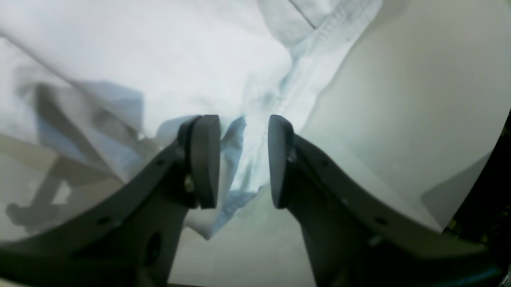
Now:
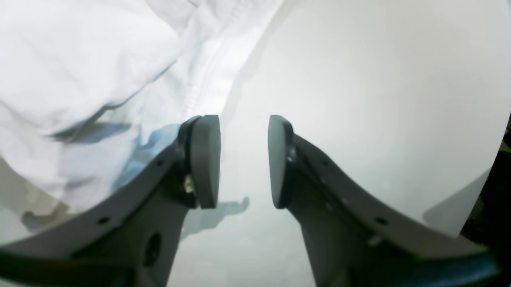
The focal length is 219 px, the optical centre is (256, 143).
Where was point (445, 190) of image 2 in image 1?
[442, 175]
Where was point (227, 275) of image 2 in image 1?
[213, 261]
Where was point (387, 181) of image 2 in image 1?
[387, 164]
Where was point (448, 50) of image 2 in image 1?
[469, 20]
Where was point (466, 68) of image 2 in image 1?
[484, 43]
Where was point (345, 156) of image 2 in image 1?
[347, 136]
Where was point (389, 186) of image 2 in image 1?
[389, 169]
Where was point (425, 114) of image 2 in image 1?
[435, 93]
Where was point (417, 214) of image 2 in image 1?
[415, 196]
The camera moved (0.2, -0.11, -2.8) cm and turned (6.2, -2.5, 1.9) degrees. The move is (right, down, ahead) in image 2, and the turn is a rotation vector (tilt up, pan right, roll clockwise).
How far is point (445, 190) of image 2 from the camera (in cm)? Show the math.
Same point in image 1: (442, 175)
Lens distortion: small
With the camera's turn undone = (442, 175) rotated by (-6.2, 2.5, -1.9) degrees = (465, 195)
Parallax in x = 465 - 445 = 20 px
Pixels from centre = 465 - 256 = 209 px
Depth = (focal length * move right - pixels from centre * move ahead) / parallax = (219 * 0.2 - 209 * (-2.8)) / 20 = (43.8 - (-585.2)) / 20 = 629 / 20 = 31.4 cm
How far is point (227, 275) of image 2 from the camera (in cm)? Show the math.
Same point in image 1: (213, 261)
Lens distortion: small
With the camera's turn undone = (213, 261) rotated by (-6.2, 2.5, -1.9) degrees = (225, 294)
Parallax in y = 294 - 275 = 19 px
Pixels from centre = 294 - 143 = 151 px
Depth = (focal length * move down - pixels from centre * move ahead) / parallax = (219 * (-0.11) - 151 * (-2.8)) / 19 = (-24.09 - (-422.8)) / 19 = 398.71 / 19 = 21.0 cm
